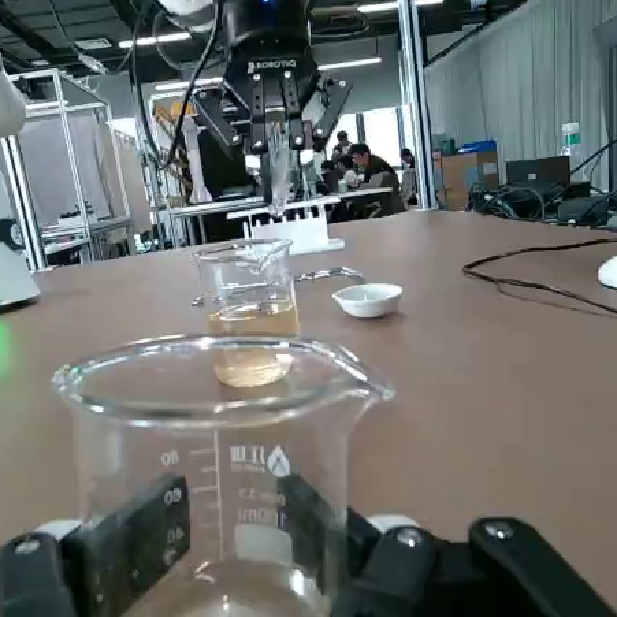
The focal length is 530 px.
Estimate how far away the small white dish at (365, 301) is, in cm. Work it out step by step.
Real size ≈ 6.0 cm
Edge pixels: (335, 300), (398, 300)
Size in the image = 398 − 335 = 63 px
Depth = focal length × real size ÷ size in the image = 530 × 6.0 ÷ 63 = 50.5 cm
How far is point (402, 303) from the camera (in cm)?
56.7
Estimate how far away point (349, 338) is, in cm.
47.1
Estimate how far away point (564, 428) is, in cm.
27.2
